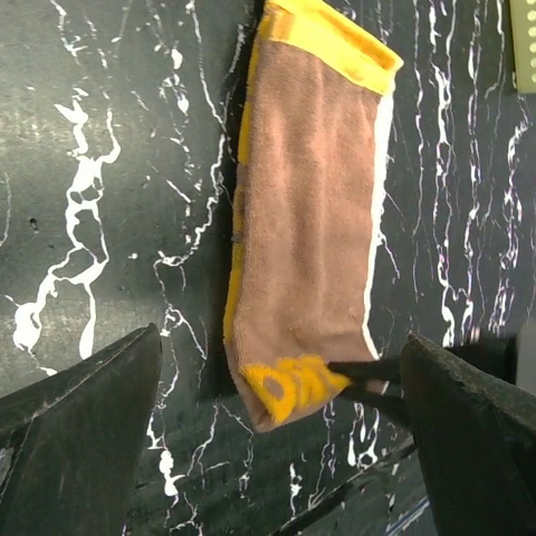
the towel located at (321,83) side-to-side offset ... Right 0.02 metres.
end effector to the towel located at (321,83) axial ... 0.19 metres.
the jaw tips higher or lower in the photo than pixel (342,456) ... Higher.
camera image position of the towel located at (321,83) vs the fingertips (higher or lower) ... Higher.
